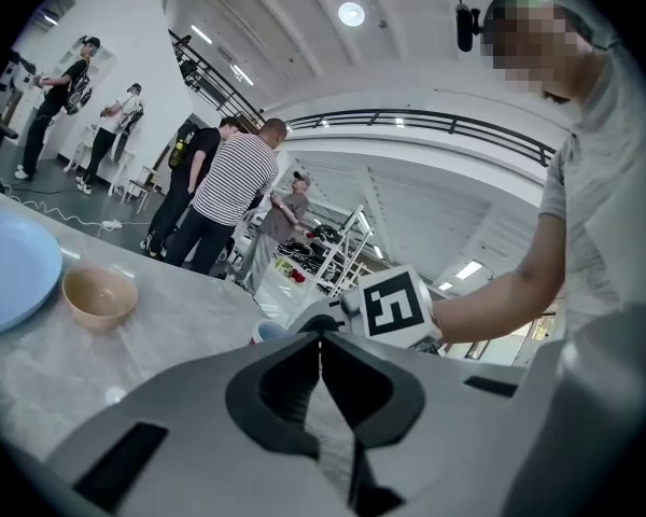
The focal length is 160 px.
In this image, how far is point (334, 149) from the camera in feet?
6.85

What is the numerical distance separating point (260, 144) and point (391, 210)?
109.89 inches

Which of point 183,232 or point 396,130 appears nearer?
point 183,232

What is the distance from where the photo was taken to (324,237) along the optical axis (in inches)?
72.05

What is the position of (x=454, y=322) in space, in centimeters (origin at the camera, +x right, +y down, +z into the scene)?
(17.9, 8.8, 17.9)

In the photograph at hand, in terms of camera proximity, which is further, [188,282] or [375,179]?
[375,179]

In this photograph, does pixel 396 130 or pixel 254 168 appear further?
pixel 396 130

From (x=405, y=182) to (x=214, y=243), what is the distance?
2.55 meters

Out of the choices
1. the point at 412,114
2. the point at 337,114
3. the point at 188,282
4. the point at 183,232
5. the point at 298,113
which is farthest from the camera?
the point at 298,113

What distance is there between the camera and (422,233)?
3.01 metres

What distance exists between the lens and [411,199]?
2.39 m

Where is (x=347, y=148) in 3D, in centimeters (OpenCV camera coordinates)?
(33.9, -152.3, 196.7)

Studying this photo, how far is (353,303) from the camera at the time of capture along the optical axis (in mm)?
170

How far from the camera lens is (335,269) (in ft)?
6.93

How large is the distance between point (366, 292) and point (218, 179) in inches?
46.25

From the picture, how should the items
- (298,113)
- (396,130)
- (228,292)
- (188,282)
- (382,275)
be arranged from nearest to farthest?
(382,275) → (188,282) → (228,292) → (396,130) → (298,113)

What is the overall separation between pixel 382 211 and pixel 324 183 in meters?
1.59

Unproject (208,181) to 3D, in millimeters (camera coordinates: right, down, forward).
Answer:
(-775, -517, 898)

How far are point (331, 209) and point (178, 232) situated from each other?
5.224 feet

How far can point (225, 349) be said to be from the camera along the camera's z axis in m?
0.27

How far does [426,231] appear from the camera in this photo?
284.4 cm

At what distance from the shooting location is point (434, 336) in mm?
122

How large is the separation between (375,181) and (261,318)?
281.1 centimetres
